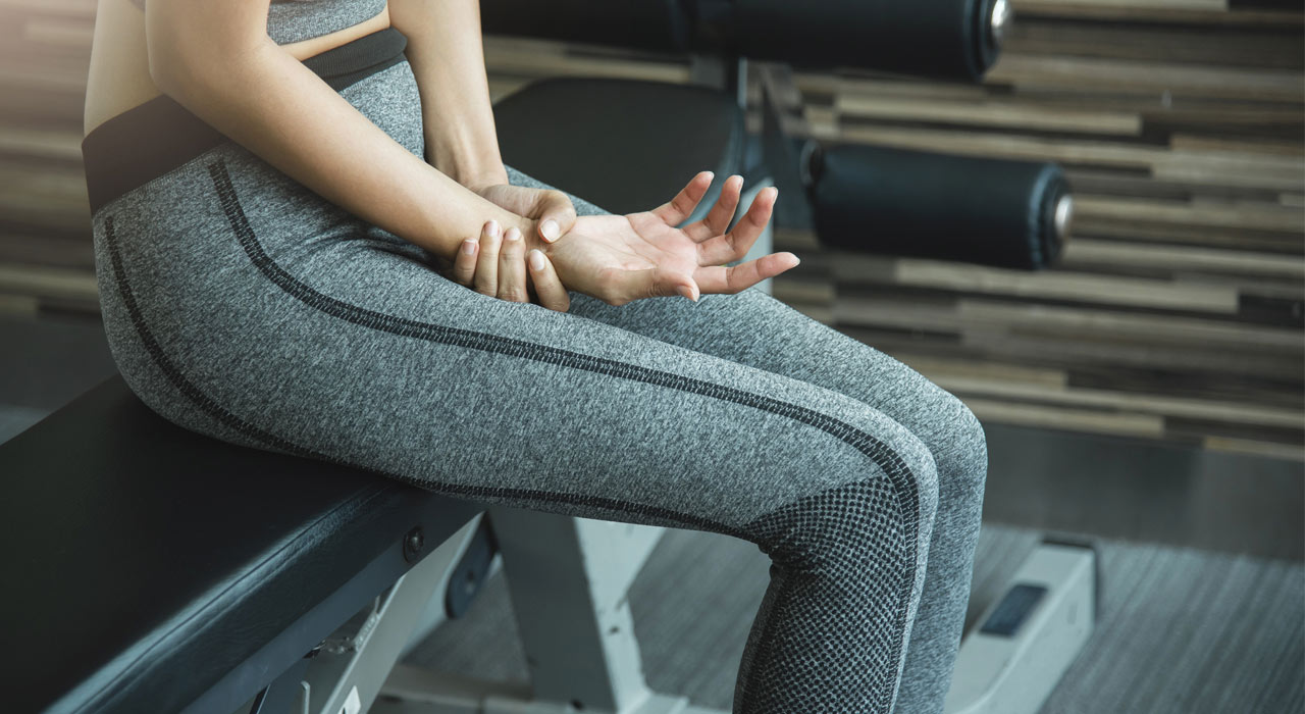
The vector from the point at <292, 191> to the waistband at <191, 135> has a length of 8 centimetres.
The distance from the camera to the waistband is 126 centimetres.
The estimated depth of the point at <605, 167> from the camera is 168 centimetres.
